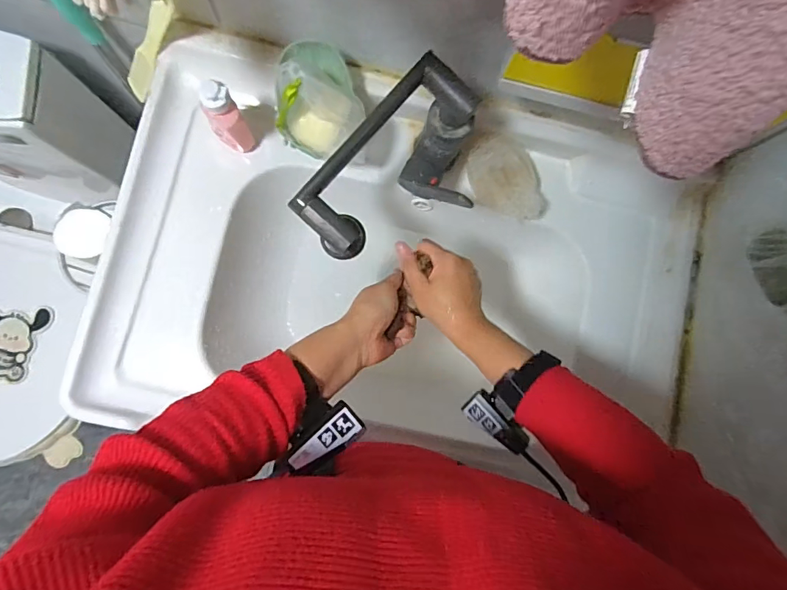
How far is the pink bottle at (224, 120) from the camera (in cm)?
50.4
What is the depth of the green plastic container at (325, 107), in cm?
48.6
